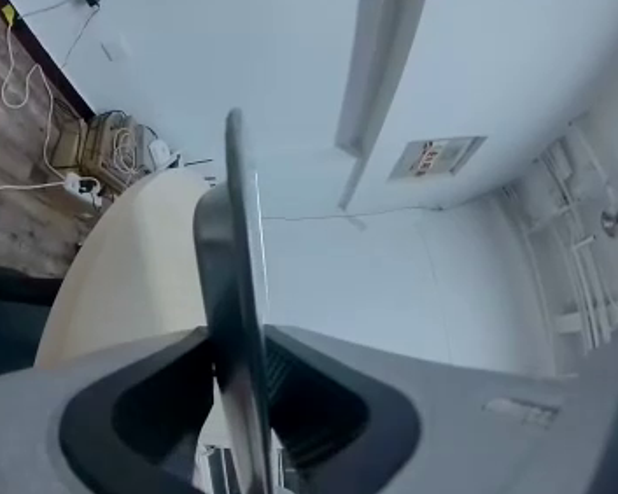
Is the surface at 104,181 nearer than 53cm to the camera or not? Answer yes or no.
No.
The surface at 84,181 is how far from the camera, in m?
Maybe 0.804m.
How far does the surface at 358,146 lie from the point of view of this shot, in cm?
158.0cm, roughly.
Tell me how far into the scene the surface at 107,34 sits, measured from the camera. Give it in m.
0.574m from the camera.
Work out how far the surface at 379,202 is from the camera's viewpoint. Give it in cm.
Looks like 209.6cm.
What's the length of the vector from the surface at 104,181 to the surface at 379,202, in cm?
I get 187.0cm.
